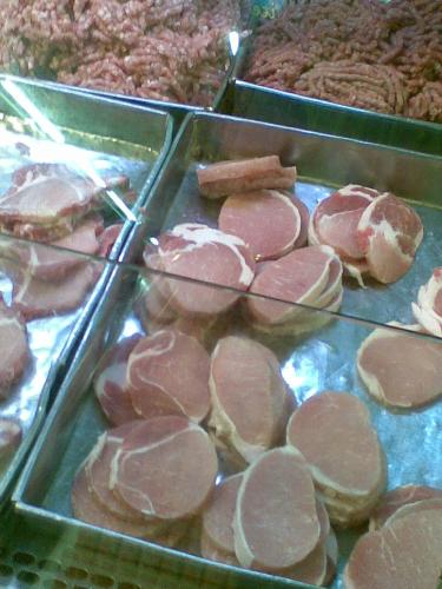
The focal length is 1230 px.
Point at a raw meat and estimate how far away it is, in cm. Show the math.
Location: (340, 454)
Edge pixels: (320, 395), (362, 520)
Span in the image = √((362 − 320)² + (520 − 395)²) = 132 px
Real span ≈ 10.4 cm
Distance from the camera = focal length × real span / span in the image = 1230 × 10.4 / 132 = 96.9 cm
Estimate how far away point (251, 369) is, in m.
1.005
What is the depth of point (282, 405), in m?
0.993
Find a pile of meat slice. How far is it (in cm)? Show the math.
Location: (368, 232)
Edge pixels: (316, 206), (414, 255)
Span in the image = √((414 − 316)² + (255 − 206)²) = 110 px
Real span ≈ 11.0 cm
Distance from the camera = focal length × real span / span in the image = 1230 × 11.0 / 110 = 123.0 cm
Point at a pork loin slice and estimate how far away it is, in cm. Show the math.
Location: (246, 396)
Edge pixels: (239, 337), (254, 458)
Span in the image = √((254 − 239)² + (458 − 337)²) = 122 px
Real span ≈ 9.8 cm
Distance from the camera = focal length × real span / span in the image = 1230 × 9.8 / 122 = 98.8 cm
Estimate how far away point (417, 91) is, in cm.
137.1
